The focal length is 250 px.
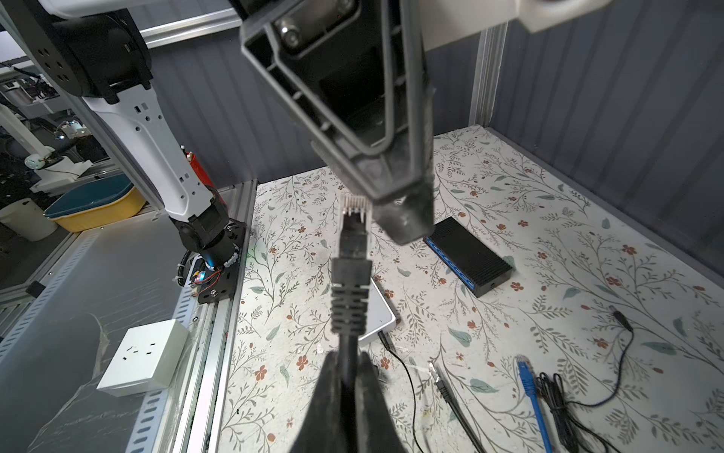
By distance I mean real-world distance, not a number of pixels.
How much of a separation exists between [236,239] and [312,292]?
0.817 feet

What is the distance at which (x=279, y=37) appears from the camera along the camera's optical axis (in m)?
0.091

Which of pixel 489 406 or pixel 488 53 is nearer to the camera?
pixel 489 406

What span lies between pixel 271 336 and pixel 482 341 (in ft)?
1.058

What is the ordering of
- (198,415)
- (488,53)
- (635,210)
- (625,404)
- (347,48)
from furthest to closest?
(488,53)
(635,210)
(198,415)
(625,404)
(347,48)

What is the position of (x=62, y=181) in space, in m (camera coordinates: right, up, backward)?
(-1.101, 0.142, -0.975)

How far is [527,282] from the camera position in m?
0.402

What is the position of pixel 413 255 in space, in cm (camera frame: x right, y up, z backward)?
(12.1, -6.2, -48.1)

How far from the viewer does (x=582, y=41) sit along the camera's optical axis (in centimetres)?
48.6

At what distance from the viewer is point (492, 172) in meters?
0.612

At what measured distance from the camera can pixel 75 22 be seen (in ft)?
0.877

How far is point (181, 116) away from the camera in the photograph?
2.174ft

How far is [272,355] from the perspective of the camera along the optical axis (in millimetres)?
395

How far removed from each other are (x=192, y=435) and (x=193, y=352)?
113 mm

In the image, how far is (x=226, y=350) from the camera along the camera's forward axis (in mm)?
418

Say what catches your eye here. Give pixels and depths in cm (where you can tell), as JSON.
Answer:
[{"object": "switch", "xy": [468, 255], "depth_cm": 42.6}, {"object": "black cable", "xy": [348, 351]}, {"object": "plug", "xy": [353, 225]}]

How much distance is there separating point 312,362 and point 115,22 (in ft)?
1.552

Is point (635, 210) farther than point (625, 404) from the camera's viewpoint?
Yes
